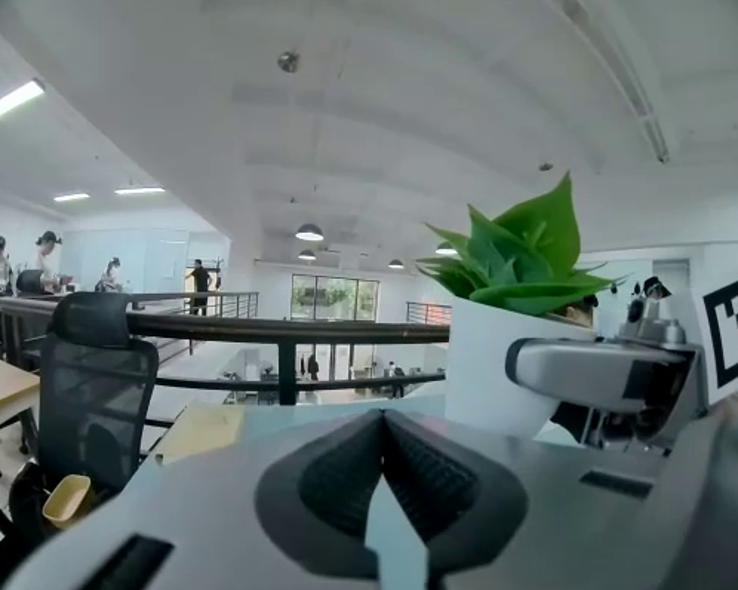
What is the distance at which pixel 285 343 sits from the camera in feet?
2.373

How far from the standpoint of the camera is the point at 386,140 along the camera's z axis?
131.05 inches

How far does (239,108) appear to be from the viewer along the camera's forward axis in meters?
2.501

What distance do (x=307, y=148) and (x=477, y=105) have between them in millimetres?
2875

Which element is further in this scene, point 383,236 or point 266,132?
point 383,236

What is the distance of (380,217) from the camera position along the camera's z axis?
6.258 meters

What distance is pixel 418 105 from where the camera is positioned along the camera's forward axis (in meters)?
2.521

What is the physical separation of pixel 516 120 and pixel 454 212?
3259 mm

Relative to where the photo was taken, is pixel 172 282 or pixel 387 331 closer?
pixel 387 331

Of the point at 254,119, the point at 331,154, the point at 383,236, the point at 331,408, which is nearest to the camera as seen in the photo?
the point at 331,408

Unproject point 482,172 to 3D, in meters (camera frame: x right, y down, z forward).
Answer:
(2.208, -2.425, 3.793)

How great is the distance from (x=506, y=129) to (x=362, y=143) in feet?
7.627

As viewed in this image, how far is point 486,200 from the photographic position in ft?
15.566

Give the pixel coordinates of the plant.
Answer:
[513, 263]

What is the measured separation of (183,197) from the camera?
2407mm

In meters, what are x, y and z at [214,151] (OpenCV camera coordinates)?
(-2.355, -2.168, 2.691)

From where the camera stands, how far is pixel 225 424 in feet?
1.404

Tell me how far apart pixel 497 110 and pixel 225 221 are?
5095 mm
